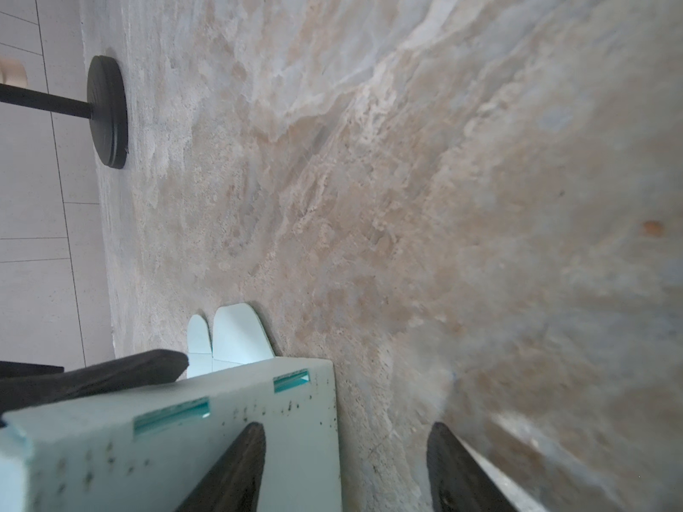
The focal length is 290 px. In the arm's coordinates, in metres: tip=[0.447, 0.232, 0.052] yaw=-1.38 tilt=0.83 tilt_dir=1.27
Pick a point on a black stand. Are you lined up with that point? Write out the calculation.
Black stand: pixel (105, 107)
Where the gripper would land, going straight down: (390, 401)
Offset right in the picture ≈ -0.359 m
Offset up in the picture ≈ 0.201 m
Picture right, in the arm's axes = (cos(yaw), sin(yaw)) = (cos(-1.38), sin(-1.38)) = (0.190, -0.982)
Picture up, in the arm's axes = (-sin(yaw), cos(yaw)) = (0.982, 0.190)
Move = offset right · picture right + offset up · picture up = -0.359 · (0.190, -0.982) + 0.201 · (0.982, 0.190) = (0.129, 0.391) m
Target = tip + move = (0.447, 0.232) + (0.129, 0.391) = (0.576, 0.623) m
Length of the move = √(0.129² + 0.391²) = 0.412 m
Lined up (within 0.02 m)? 0.412 ≥ 0.02, so no
